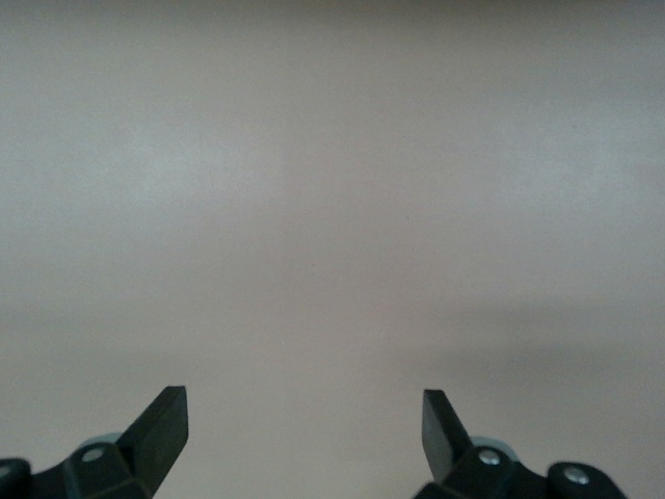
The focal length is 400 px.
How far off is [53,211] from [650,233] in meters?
0.797

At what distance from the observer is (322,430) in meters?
0.561

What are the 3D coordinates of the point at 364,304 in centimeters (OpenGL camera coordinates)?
(3.9, -7.1, -54.3)

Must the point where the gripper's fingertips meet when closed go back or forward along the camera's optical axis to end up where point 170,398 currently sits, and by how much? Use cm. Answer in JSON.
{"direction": "back", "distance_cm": 2.7}

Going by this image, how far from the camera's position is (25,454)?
1.880ft

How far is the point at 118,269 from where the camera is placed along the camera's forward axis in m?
0.546

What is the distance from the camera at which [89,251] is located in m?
0.544

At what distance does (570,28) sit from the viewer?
0.501m

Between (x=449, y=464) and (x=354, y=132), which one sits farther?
(x=354, y=132)

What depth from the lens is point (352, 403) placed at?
0.556m

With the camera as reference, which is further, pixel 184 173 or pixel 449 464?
pixel 184 173

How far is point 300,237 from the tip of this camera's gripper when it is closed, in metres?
0.383

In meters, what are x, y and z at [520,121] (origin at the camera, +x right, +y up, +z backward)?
(0.238, 0.168, -0.515)

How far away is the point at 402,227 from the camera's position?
53.2cm

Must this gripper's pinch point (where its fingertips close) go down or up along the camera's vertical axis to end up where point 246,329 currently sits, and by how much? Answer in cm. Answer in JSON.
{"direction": "down", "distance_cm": 4.7}

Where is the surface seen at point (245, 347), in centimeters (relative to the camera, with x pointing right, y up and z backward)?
(-12.3, -13.3, -55.3)

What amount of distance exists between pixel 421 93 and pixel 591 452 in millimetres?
544

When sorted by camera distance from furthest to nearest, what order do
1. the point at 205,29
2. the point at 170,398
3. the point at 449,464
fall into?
1. the point at 205,29
2. the point at 170,398
3. the point at 449,464

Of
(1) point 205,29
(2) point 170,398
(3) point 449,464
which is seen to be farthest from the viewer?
(1) point 205,29

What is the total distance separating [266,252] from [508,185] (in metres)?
0.331

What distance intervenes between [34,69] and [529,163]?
65.7cm

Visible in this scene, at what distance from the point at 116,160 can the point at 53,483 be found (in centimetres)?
51.4

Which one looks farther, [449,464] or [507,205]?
[507,205]

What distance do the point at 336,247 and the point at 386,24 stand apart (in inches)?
11.50

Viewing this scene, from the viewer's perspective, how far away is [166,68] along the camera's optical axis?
0.518 m

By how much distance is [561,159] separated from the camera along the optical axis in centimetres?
51.8

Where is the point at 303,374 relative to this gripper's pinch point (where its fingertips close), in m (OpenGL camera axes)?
(-0.032, -0.111, -0.391)
